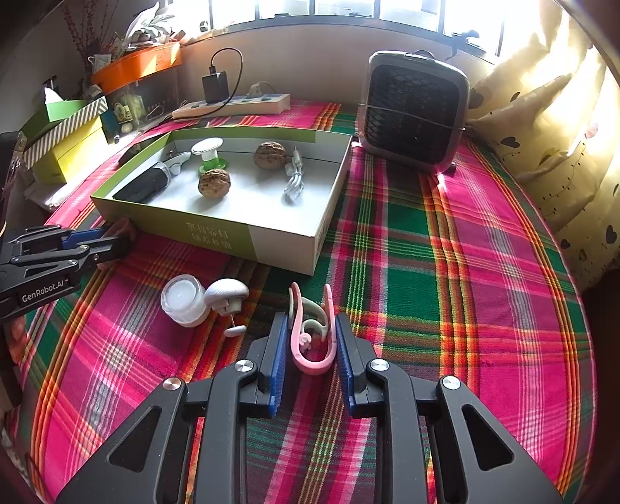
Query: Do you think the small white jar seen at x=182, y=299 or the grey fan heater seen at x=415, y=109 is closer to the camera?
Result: The small white jar
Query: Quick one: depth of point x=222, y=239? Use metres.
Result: Approx. 0.147 metres
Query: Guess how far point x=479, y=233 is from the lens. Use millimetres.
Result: Approx. 183 millimetres
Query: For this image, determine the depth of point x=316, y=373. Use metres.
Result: Approx. 0.106 metres
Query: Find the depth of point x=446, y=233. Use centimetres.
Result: Approx. 18.1 centimetres
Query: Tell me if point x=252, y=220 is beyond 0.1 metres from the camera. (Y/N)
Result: Y
